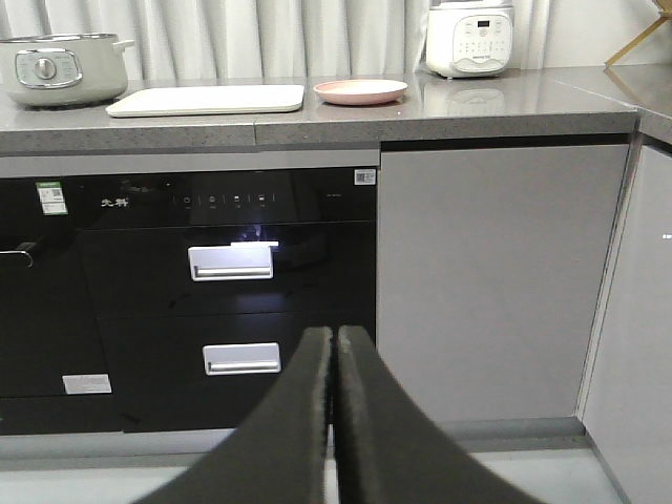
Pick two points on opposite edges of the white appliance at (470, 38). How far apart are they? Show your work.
Real size: about 20.9 cm
Endpoints: (427, 38), (511, 38)
Apparent size = 511 - 427 = 84 px
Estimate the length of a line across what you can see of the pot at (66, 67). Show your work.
Real size: about 13.6 cm
Endpoints: (66, 35), (68, 104)
Apparent size = sqrt((68 - 66)^2 + (104 - 35)^2) = 69 px
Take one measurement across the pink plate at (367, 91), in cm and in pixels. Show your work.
Real size: about 17.9 cm
Endpoints: (315, 91), (403, 91)
Apparent size = 403 - 315 = 88 px
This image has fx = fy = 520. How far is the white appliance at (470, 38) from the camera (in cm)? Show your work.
Depth = focal length * real size / apparent size = 520 * 20.9 / 84 = 129.4 cm
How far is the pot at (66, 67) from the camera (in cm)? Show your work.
Depth = focal length * real size / apparent size = 520 * 13.6 / 69 = 102.5 cm
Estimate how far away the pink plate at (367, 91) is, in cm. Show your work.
Depth = focal length * real size / apparent size = 520 * 17.9 / 88 = 105.8 cm
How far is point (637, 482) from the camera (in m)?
1.00
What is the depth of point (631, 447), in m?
1.02
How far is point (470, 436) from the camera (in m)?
1.27
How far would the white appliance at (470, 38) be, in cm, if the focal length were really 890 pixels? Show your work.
Depth = focal length * real size / apparent size = 890 * 20.9 / 84 = 221.4 cm
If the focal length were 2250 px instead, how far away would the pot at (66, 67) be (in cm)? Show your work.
Depth = focal length * real size / apparent size = 2250 * 13.6 / 69 = 443.5 cm
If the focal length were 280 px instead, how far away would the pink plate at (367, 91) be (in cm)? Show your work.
Depth = focal length * real size / apparent size = 280 * 17.9 / 88 = 57.0 cm
